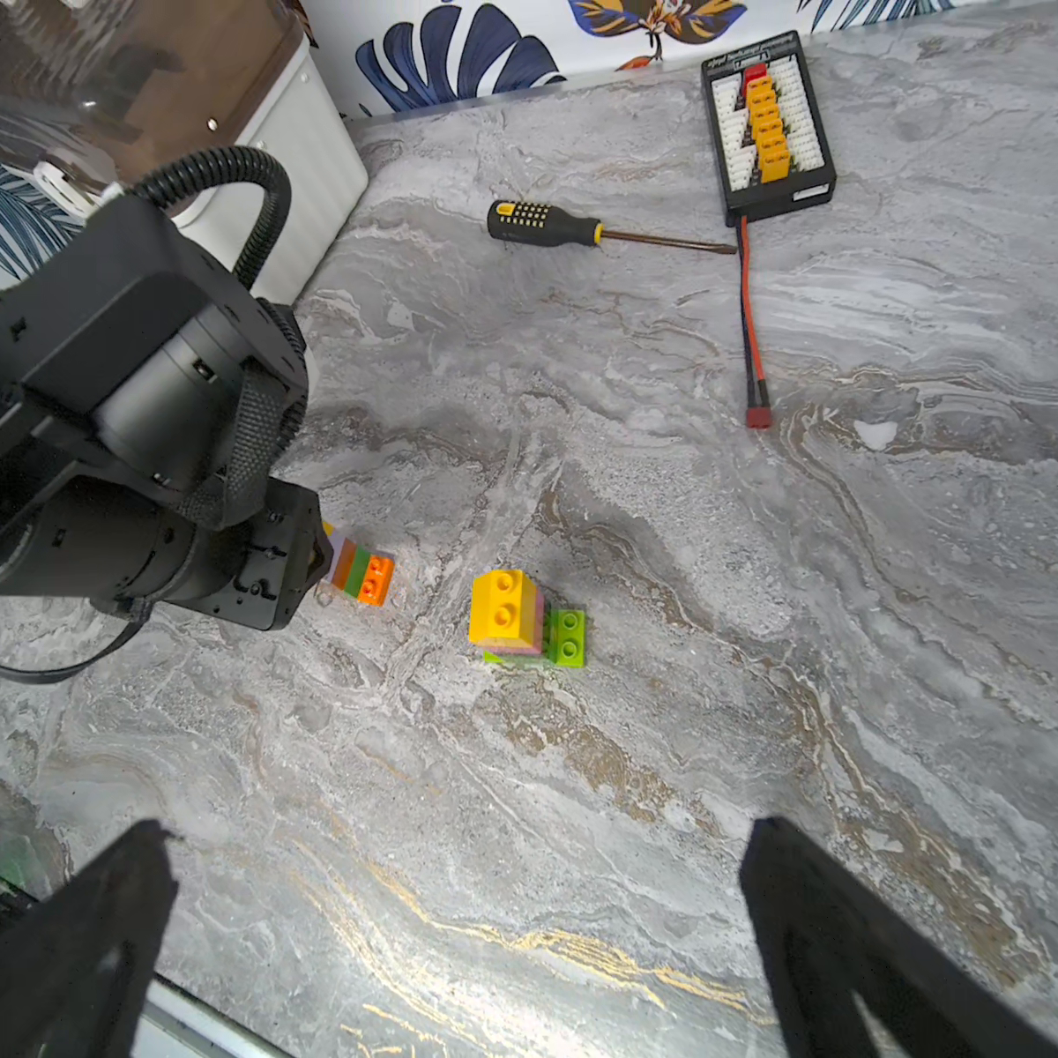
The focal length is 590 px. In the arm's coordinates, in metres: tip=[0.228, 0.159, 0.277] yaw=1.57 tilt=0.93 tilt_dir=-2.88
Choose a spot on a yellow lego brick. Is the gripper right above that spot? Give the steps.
Yellow lego brick: at (506, 611)
Spot straight below the gripper: (628, 818)
Gap right in the picture: about -0.039 m
Gap up in the picture: about 0.086 m
Picture right, in the arm's axes = (cos(yaw), sin(yaw)) = (cos(1.57), sin(1.57)) = (0.001, 1.000)
Picture up, in the arm's axes = (-sin(yaw), cos(yaw)) = (-1.000, 0.001)
Move = gap right * picture right + gap up * picture up = -0.039 * (0.001, 1.000) + 0.086 * (-1.000, 0.001) = (-0.086, -0.039) m
Goal = tip + move = (0.228, 0.159) + (-0.086, -0.039) = (0.142, 0.120) m
Distance to move = sqrt((-0.086)^2 + (-0.039)^2) = 0.094 m
Lined up (within 0.02 m)? 0.094 >= 0.02, so no
